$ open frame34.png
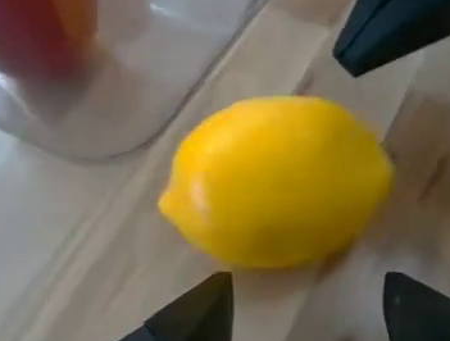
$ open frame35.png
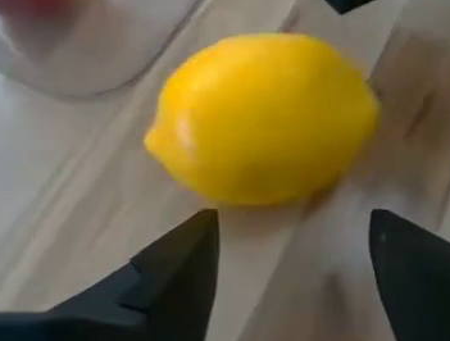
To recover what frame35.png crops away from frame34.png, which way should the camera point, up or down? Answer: Up.
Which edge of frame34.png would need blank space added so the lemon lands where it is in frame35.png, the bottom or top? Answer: Bottom.
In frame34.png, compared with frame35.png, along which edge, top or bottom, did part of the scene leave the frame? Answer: Bottom.
